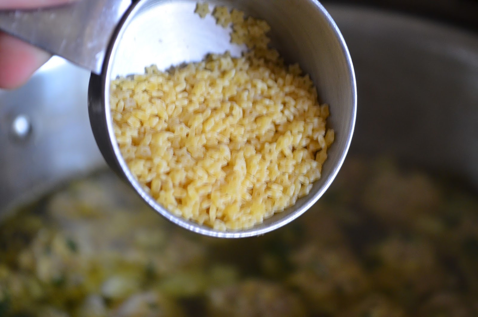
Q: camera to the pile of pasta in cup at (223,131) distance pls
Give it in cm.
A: About 18.1 cm.
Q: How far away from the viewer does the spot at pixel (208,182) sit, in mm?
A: Depth: 172 mm.
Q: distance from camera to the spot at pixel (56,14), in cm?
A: Somewhere near 15.3 cm.
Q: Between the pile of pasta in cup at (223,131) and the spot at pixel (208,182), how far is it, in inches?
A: The distance is about 0.6 in.
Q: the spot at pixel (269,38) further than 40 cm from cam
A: Nope
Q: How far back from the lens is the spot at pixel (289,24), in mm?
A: Estimated at 189 mm.
